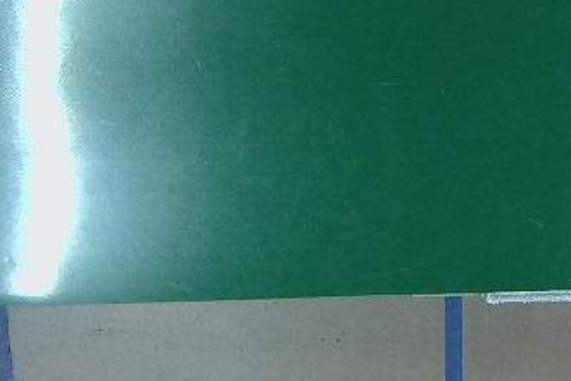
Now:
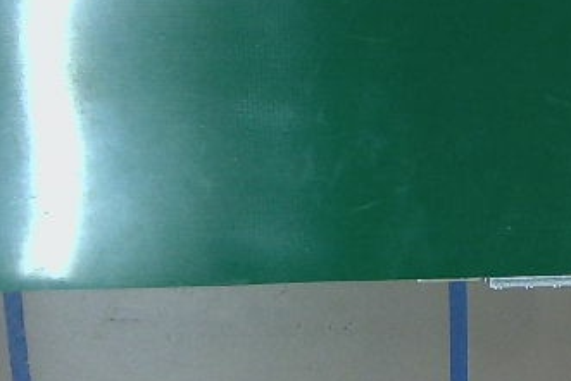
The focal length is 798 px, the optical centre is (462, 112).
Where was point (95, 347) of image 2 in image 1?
[83, 359]
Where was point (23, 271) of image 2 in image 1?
[8, 285]
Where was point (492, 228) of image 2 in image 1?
[491, 242]
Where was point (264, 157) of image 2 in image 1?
[257, 169]
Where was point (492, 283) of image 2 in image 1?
[489, 298]
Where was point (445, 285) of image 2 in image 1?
[441, 299]
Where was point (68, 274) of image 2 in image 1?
[55, 289]
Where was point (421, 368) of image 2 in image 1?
[416, 380]
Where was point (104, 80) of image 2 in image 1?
[92, 89]
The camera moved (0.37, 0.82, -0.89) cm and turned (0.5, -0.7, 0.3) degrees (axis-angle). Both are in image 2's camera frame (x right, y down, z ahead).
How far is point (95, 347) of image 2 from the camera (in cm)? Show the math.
Same point in image 1: (83, 359)
Lens distortion: small
Corrected for the turn = (83, 359) rotated by (-0.5, 0.7, -0.3) degrees = (95, 367)
Parallax in y = 367 - 347 = 20 px
Pixels from centre = 367 - 112 = 255 px
Depth = (focal length * move down - pixels from centre * move ahead) / parallax = (798 * 0.82 - 255 * (-0.89)) / 20 = (654.36 - (-226.95)) / 20 = 881.31 / 20 = 44.1 cm
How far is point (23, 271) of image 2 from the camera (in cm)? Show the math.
Same point in image 1: (8, 285)
Lens distortion: small
Corrected for the turn = (8, 285) rotated by (-0.5, 0.7, -0.3) degrees = (21, 293)
Parallax in y = 293 - 271 = 22 px
Pixels from centre = 293 - 112 = 181 px
Depth = (focal length * move down - pixels from centre * move ahead) / parallax = (798 * 0.82 - 181 * (-0.89)) / 22 = (654.36 - (-161.09)) / 22 = 815.45 / 22 = 37.1 cm
